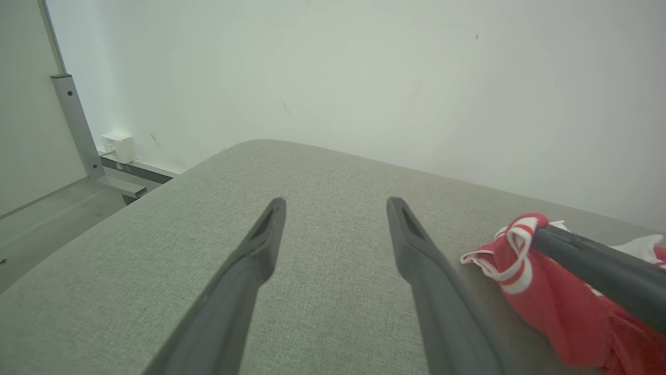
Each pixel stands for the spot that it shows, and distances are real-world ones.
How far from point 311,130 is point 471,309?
0.652m

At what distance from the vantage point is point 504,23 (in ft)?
1.555

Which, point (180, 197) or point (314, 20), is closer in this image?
point (180, 197)

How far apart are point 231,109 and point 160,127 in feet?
0.957

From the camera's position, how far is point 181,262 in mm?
233

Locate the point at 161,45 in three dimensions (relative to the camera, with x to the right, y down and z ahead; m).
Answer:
(-0.481, -0.425, 0.664)

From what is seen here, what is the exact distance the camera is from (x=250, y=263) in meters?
0.076

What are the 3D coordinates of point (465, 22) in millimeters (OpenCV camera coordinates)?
(258, -353, 489)

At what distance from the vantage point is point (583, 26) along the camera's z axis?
0.444m

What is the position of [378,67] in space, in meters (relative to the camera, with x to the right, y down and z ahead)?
(0.095, -0.297, 0.564)

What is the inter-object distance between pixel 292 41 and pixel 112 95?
65.9 cm

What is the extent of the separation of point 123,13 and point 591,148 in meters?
1.219

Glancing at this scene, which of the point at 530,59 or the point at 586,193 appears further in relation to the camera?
the point at 586,193

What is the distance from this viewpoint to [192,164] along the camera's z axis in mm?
829

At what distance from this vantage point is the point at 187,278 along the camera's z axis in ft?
0.717

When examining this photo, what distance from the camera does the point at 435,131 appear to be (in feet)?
1.954

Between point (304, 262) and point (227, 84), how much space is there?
2.050 feet

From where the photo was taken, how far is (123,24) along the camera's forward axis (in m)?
0.661

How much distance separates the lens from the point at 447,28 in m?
0.500

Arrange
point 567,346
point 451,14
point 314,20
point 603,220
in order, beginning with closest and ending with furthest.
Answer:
point 567,346 < point 603,220 < point 451,14 < point 314,20

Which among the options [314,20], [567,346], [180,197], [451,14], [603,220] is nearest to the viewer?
[567,346]

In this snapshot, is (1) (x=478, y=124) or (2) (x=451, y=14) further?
(1) (x=478, y=124)
